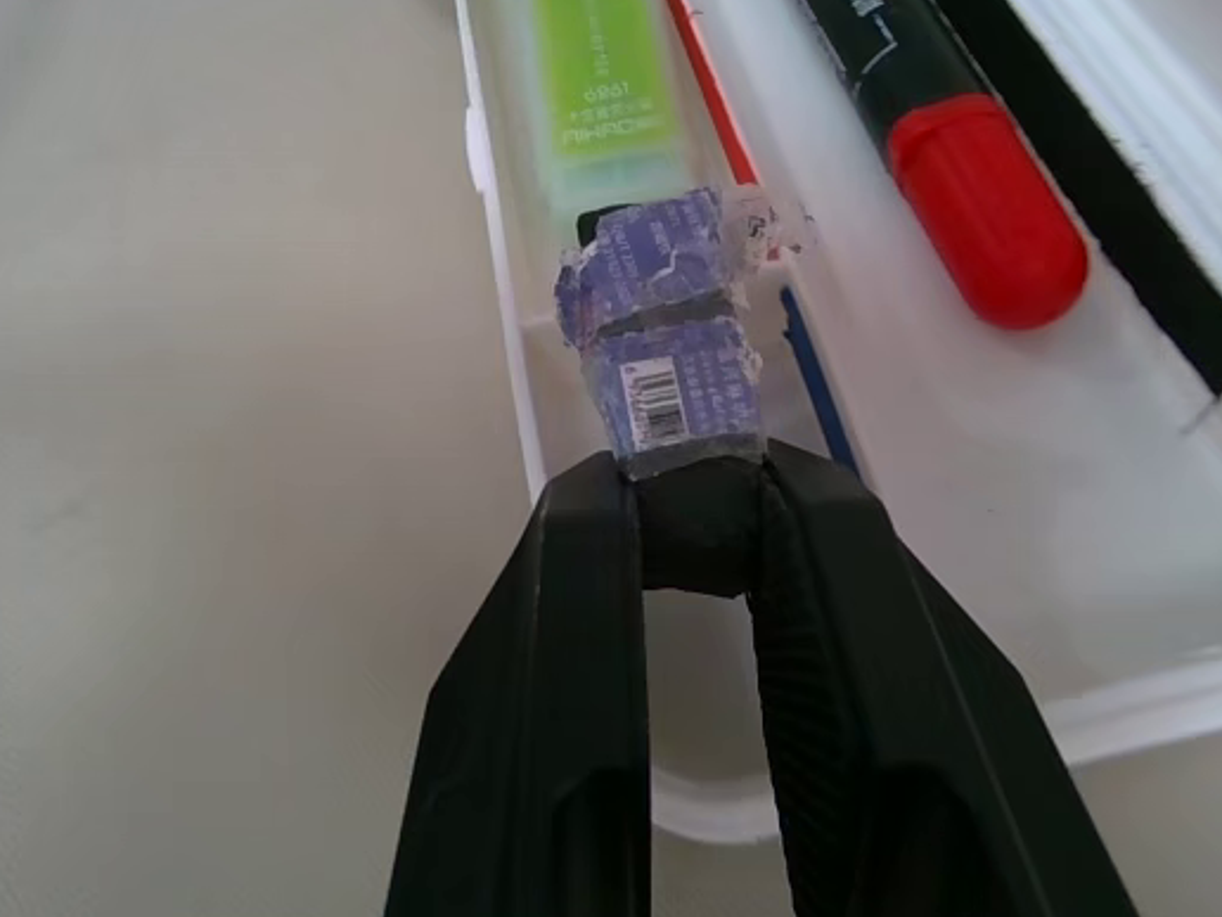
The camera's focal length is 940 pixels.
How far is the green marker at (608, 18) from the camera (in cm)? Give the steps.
True size ≈ 2.4 cm
Edge pixels: (520, 36), (662, 8)
Size in pixels = sqrt((662 - 520)^2 + (36 - 8)^2) = 145 px
Depth = focal length * true size / size in pixels = 940 * 2.4 / 145 = 15.6 cm
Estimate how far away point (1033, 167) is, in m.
0.133
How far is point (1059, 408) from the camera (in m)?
0.125
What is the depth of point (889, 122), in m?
0.142
